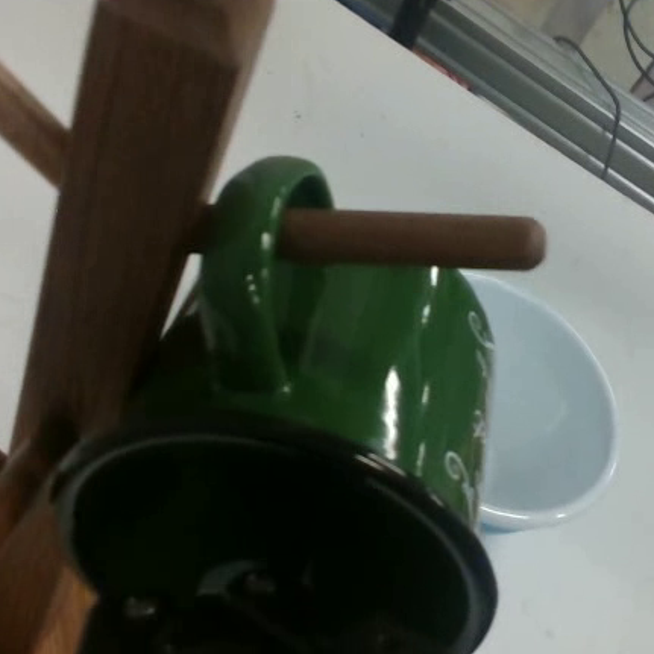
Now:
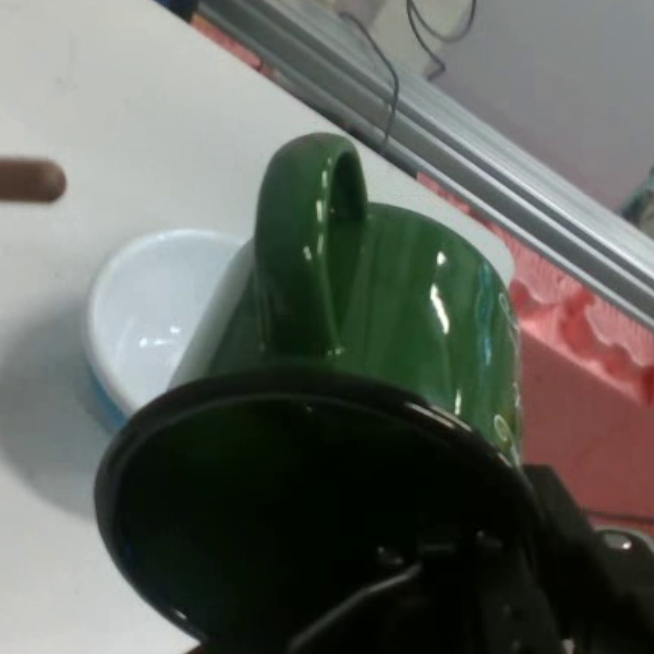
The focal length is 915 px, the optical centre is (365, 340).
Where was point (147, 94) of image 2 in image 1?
[379, 126]
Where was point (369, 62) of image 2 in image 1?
[587, 88]
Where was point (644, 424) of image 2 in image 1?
out of view
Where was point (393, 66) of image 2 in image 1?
[615, 92]
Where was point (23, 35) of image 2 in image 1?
[261, 69]
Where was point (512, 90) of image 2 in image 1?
out of view
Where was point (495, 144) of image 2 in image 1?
out of view
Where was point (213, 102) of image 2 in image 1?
[441, 133]
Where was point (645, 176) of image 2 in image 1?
out of view
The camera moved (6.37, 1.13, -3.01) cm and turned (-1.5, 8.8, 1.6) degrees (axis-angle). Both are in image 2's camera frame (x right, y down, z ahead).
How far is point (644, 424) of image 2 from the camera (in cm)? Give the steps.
Match in image 1: out of view, so can't triangulate
Depth by eye ≈ 118.6 cm
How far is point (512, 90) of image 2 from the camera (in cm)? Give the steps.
Match in image 1: out of view, so can't triangulate
Depth by eye ≈ 109.8 cm
